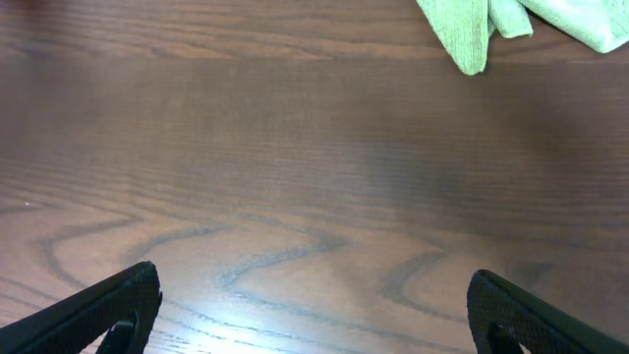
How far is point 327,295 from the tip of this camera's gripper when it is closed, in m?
0.179

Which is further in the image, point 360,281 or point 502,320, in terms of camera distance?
point 360,281

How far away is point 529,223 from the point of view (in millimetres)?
254

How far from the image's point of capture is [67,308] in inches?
2.72

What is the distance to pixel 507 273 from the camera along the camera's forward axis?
24.7 centimetres

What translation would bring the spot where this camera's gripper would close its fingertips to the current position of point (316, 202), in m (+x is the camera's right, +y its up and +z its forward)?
(0.005, 0.011, 0.189)

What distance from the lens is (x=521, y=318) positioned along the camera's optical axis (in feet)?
0.225

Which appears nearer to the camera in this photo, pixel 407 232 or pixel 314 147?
pixel 407 232

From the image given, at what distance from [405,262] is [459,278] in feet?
0.140

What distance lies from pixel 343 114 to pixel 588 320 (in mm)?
248

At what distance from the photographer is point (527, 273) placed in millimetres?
245

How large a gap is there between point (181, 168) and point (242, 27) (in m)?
0.169

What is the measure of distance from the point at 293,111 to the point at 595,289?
0.283 metres

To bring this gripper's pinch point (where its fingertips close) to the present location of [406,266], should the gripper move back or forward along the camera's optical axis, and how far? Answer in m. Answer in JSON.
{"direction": "forward", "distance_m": 0.164}

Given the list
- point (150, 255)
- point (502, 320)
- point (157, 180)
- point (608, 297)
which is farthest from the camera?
point (157, 180)

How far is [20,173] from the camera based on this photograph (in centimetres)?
33.8

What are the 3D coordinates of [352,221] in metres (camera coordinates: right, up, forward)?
(0.035, -0.040, 0.275)

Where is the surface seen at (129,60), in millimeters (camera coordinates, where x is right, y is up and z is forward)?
(-207, 131, 359)

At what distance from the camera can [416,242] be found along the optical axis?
0.863 ft

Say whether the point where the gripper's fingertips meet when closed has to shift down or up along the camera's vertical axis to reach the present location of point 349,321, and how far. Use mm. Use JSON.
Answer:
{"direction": "down", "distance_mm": 81}

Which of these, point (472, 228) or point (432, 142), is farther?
point (432, 142)

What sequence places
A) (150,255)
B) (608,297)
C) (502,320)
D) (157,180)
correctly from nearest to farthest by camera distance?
1. (502,320)
2. (608,297)
3. (150,255)
4. (157,180)

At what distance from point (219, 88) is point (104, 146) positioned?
5.35 inches

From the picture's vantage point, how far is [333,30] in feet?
1.086

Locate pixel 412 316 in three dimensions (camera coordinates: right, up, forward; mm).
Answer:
(79, -110, 248)

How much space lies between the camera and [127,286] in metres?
0.081
